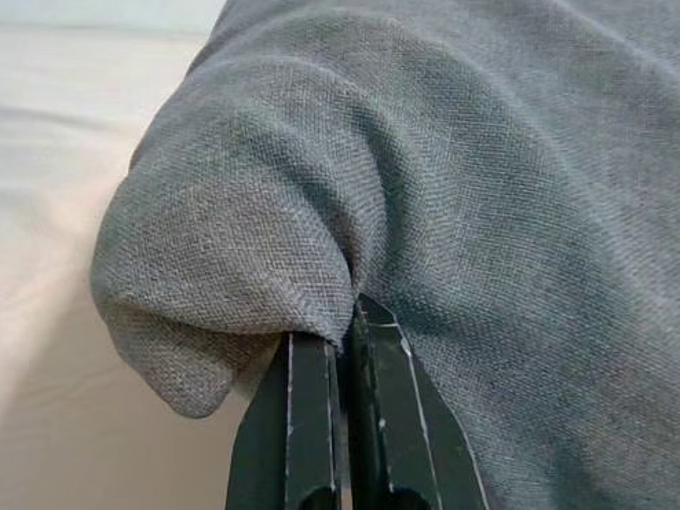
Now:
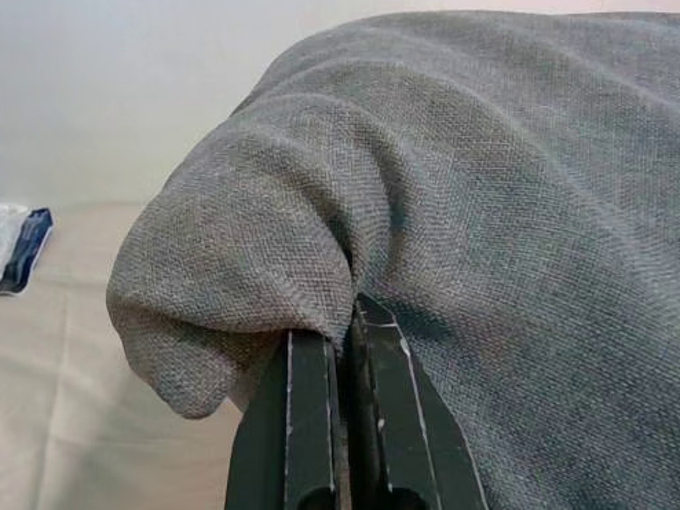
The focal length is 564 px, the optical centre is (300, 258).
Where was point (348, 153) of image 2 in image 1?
moved
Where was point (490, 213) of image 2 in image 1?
moved
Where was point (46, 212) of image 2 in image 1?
out of view
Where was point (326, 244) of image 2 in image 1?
moved
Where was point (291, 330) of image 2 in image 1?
on the gripper
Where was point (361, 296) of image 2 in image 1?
moved
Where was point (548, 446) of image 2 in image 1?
moved
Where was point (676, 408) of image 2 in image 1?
moved
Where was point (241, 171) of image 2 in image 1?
moved
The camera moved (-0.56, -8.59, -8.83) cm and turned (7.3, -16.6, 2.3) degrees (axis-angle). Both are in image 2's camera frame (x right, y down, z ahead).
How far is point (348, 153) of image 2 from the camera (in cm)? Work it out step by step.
Match in image 1: it moved, so can't triangulate
Depth by eye ≈ 10.9 cm
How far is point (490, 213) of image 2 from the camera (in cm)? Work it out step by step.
Match in image 1: it moved, so can't triangulate
Depth by eye ≈ 10.8 cm
